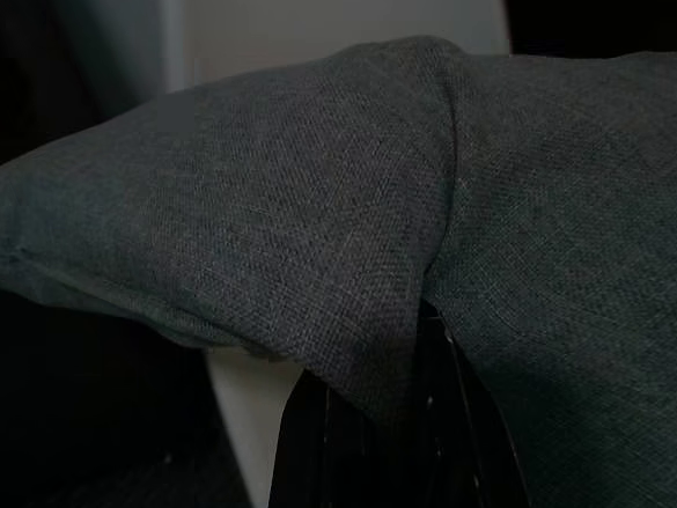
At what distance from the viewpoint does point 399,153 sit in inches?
3.79

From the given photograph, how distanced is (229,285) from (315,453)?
3.1 cm

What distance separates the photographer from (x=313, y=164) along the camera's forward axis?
0.306 ft

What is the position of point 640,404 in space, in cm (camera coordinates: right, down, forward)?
(5.3, 2.7, 8.2)

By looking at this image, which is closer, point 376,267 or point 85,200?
point 376,267

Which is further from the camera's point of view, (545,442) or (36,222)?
(36,222)

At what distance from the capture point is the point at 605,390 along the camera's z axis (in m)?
0.085

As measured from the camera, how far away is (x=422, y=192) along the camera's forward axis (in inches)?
3.72

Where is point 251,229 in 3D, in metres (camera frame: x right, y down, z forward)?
(-0.016, -0.004, 0.086)

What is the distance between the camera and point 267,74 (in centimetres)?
13.0

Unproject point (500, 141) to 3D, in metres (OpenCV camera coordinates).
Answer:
(0.038, -0.026, 0.111)

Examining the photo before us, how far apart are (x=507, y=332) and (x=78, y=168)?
11.6cm

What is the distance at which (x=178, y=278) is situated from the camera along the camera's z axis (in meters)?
0.088

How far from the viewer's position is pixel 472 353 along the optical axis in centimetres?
9.8

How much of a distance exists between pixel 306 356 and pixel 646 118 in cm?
10.9

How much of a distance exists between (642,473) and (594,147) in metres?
0.071

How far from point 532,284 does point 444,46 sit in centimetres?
7.0

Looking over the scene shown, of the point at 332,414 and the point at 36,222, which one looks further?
the point at 36,222

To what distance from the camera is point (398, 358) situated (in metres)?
0.076

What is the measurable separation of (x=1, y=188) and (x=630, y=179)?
0.551 feet

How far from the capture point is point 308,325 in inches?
2.87
